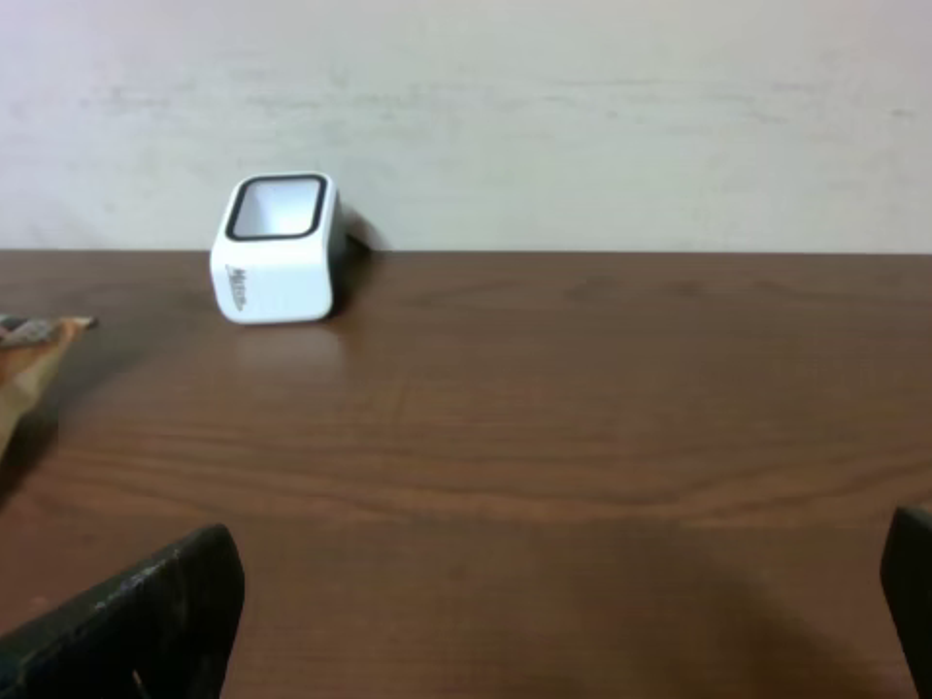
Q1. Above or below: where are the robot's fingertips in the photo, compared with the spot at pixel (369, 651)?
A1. Above.

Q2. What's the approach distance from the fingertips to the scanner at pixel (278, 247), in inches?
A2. 14.9 inches.

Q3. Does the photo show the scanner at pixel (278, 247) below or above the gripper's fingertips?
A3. Above.

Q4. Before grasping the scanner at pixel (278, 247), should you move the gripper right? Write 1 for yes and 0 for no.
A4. 0

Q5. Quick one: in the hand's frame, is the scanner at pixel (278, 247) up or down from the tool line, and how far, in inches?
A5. Down: 2.1 inches.

